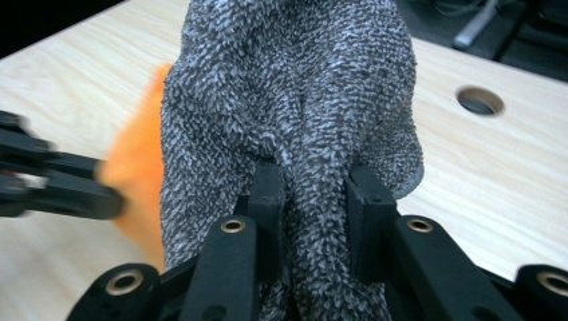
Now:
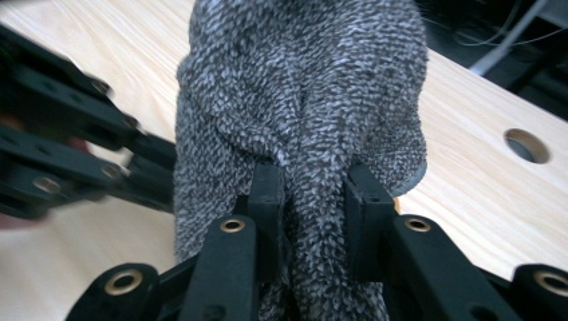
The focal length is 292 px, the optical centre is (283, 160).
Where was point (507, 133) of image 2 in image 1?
[460, 91]
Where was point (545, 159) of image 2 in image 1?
[499, 109]
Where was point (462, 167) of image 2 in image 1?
hidden
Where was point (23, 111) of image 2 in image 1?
out of view
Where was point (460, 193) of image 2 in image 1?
hidden
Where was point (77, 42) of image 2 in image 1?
[45, 88]
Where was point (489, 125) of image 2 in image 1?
[440, 87]
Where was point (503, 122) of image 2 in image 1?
[454, 82]
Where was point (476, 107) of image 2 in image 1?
[426, 73]
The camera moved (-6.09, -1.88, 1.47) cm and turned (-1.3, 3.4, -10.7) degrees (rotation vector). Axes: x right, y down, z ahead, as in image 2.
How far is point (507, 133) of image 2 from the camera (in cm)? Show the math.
Match in image 1: (460, 91)
Lens distortion: small
Corrected for the turn = (460, 91) rotated by (1.3, -3.4, 10.7) degrees = (448, 118)
Shift in x = 448 - 507 = -59 px
Pixels from centre = 448 - 283 = 165 px
Depth = (focal length * move right - pixels from centre * move ahead) / shift = (292 * (-6.09) - 165 * 1.47) / (-59) = (-1778.28 - 242.55) / (-59) = -2020.83 / (-59) = 34.3 cm
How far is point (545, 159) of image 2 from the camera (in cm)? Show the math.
Match in image 1: (499, 109)
Lens distortion: small
Corrected for the turn = (499, 109) rotated by (1.3, -3.4, 10.7) degrees = (480, 142)
Shift in x = 480 - 545 = -65 px
Pixels from centre = 480 - 283 = 197 px
Depth = (focal length * move right - pixels from centre * move ahead) / shift = (292 * (-6.09) - 197 * 1.47) / (-65) = (-1778.28 - 289.59) / (-65) = -2067.87 / (-65) = 31.8 cm
